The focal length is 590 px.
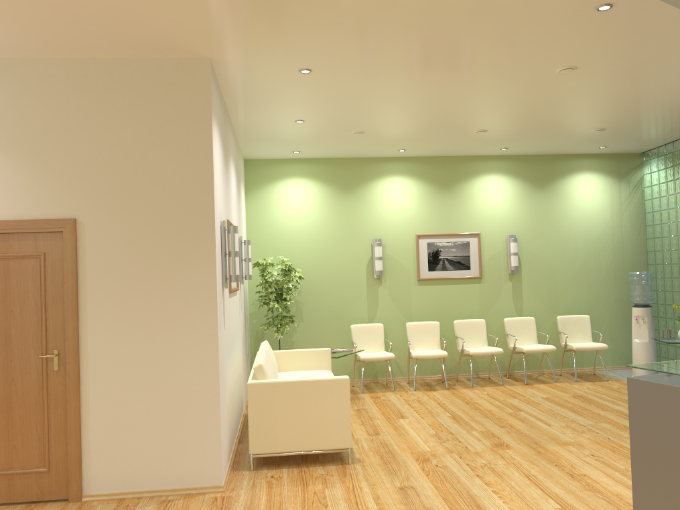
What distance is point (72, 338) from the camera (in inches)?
175

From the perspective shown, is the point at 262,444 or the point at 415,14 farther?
the point at 262,444

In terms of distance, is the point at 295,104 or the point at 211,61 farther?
the point at 295,104

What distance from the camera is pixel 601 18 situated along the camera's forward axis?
4.15 m

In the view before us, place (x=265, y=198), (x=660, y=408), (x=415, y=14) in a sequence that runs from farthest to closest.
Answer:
1. (x=265, y=198)
2. (x=415, y=14)
3. (x=660, y=408)

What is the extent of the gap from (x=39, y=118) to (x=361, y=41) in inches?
98.3

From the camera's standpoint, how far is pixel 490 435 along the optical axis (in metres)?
5.80

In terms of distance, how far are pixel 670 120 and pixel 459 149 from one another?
2.64 meters

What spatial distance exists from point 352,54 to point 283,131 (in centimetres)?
253

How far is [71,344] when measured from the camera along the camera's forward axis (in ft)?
14.6

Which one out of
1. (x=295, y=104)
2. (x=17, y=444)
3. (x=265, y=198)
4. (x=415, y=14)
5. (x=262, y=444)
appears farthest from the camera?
(x=265, y=198)

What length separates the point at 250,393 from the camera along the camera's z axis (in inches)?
197

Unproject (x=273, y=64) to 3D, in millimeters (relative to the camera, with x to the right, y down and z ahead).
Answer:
(-543, -1548, 4818)

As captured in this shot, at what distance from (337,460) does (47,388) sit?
2437 millimetres

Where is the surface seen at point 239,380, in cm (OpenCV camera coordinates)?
(-111, 138, 653)

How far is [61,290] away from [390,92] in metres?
3.39

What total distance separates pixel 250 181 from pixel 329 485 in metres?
5.17

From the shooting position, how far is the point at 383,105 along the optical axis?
6141 millimetres

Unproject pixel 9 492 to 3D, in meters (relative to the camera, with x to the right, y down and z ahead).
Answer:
(-2.45, 1.76, 4.40)

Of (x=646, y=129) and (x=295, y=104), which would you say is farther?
(x=646, y=129)

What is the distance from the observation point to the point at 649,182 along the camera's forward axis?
30.0 ft

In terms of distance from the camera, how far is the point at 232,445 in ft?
18.0

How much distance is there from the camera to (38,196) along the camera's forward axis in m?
4.48
